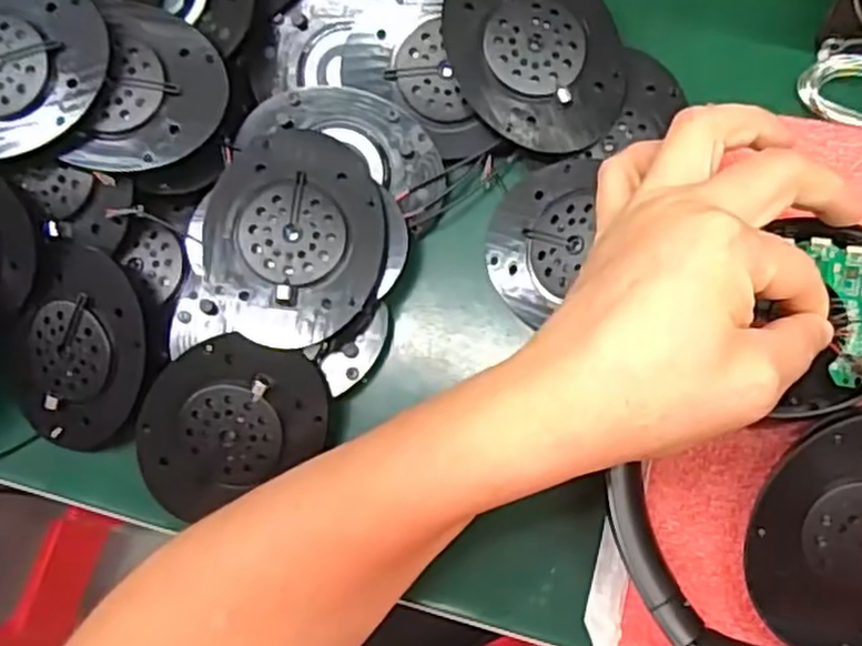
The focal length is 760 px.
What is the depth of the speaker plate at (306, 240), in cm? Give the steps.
Edge pixels: (293, 130), (293, 350)
Actual size ≈ 8.9 cm
Apparent size = 350 − 130 = 220 px
Depth = focal length × actual size / apparent size = 760 × 8.9 / 220 = 30.7 cm
